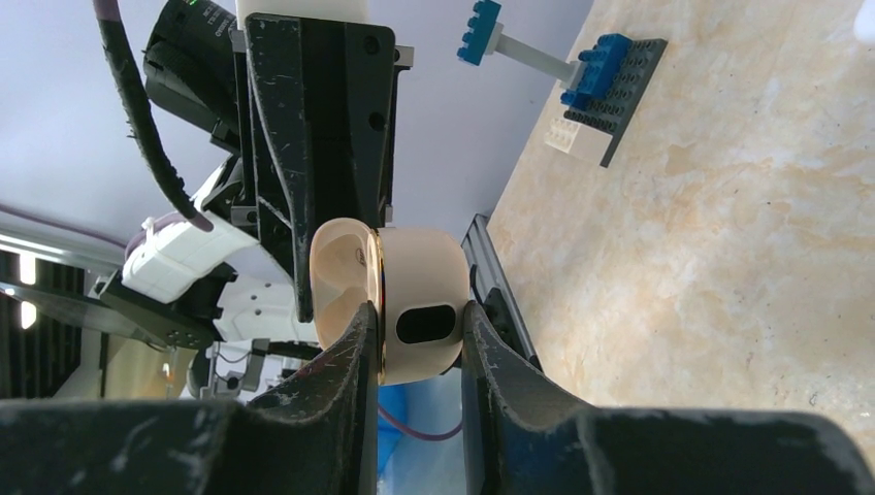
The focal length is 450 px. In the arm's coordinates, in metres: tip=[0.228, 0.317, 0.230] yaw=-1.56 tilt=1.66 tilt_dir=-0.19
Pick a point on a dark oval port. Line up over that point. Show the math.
Dark oval port: at (424, 323)
Going straight down, the gripper lands at: (425, 311)
Offset right in the picture ≈ 0.009 m
Offset up in the picture ≈ -0.014 m
Picture right, in the arm's axes = (cos(yaw), sin(yaw)) = (cos(-1.56), sin(-1.56)) = (0.011, -1.000)
Picture up, in the arm's axes = (-sin(yaw), cos(yaw)) = (1.000, 0.011)
Move = offset right × picture right + offset up × picture up = 0.009 × (0.011, -1.000) + (-0.014) × (1.000, 0.011) = (-0.014, -0.009) m
New position = tip + move = (0.228, 0.317) + (-0.014, -0.009) = (0.214, 0.308) m
Length of the move = √((-0.014)² + (-0.009)²) = 0.017 m
Lined up to begin with (within 0.02 m)? 0.017 < 0.02, so yes
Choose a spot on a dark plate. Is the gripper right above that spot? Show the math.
Dark plate: at (609, 88)
Going straight down, the gripper lands at: (425, 311)
Offset right in the picture ≈ 0.036 m
Offset up in the picture ≈ 0.381 m
Picture right, in the arm's axes = (cos(yaw), sin(yaw)) = (cos(-1.56), sin(-1.56)) = (0.011, -1.000)
Picture up, in the arm's axes = (-sin(yaw), cos(yaw)) = (1.000, 0.011)
Move = offset right × picture right + offset up × picture up = 0.036 × (0.011, -1.000) + 0.381 × (1.000, 0.011) = (0.381, -0.032) m
New position = tip + move = (0.228, 0.317) + (0.381, -0.032) = (0.609, 0.285) m
Length of the move = √(0.381² + (-0.032)²) = 0.382 m
Lined up (within 0.02 m)? 0.382 ≥ 0.02, so no
